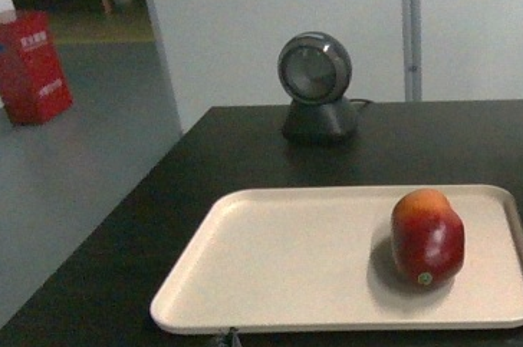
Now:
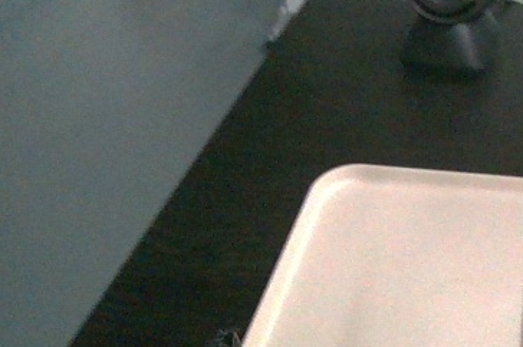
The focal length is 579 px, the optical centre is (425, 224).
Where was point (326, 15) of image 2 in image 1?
[224, 117]
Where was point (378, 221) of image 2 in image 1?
[265, 220]
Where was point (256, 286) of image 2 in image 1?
[171, 263]
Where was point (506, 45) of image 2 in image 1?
[363, 124]
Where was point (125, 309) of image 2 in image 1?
[64, 285]
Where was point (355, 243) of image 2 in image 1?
[247, 233]
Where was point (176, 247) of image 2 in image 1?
[105, 249]
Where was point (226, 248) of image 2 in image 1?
[146, 246]
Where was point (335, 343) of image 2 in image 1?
[232, 283]
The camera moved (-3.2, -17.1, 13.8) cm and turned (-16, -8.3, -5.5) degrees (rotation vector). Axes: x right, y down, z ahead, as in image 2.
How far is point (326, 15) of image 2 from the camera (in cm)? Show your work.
In image 1: (224, 117)
Lens distortion: small
Without the rotation = (224, 117) rotated by (16, 8.3, 5.5) degrees = (319, -73)
Parallax in y = -73 - 15 = -88 px
Pixels from centre = -73 - 224 = -297 px
Depth = (focal length × move down - pixels from centre × move ahead) / parallax = (579 × (-17.1) - (-297) × 13.8) / (-88) = (-9900.9 - (-4098.6)) / (-88) = -5802.3 / (-88) = 65.9 cm
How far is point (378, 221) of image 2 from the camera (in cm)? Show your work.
In image 1: (265, 220)
Lens distortion: small
Without the rotation = (265, 220) rotated by (16, 8.3, 5.5) degrees = (357, 44)
Parallax in y = 44 - 221 = -177 px
Pixels from centre = 44 - 224 = -180 px
Depth = (focal length × move down - pixels from centre × move ahead) / parallax = (579 × (-17.1) - (-180) × 13.8) / (-177) = (-9900.9 - (-2484)) / (-177) = -7416.9 / (-177) = 41.9 cm
